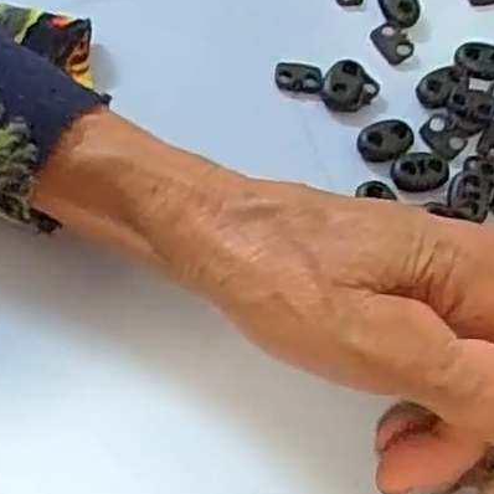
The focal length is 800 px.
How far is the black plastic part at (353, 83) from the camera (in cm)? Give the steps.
Edge pixels: (321, 90), (379, 89)
Physical size ≈ 2.3 cm
Size in pixels = sqrt((379 - 321)^2 + (90 - 89)^2) = 58 px
Distance from the camera = focal length * physical size / size in pixels = 800 * 2.3 / 58 = 31.7 cm
